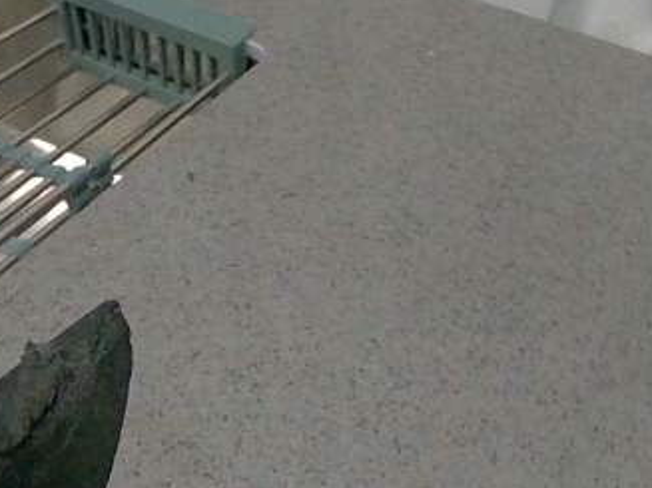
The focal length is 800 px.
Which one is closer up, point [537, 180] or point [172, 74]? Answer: Point [537, 180]
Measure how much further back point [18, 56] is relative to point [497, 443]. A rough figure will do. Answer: 34cm
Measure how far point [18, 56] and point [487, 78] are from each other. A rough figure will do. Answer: 41cm
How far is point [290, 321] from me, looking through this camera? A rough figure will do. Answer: 42cm
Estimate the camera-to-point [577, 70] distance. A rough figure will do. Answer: 62cm
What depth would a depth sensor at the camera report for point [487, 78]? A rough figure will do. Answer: 61cm
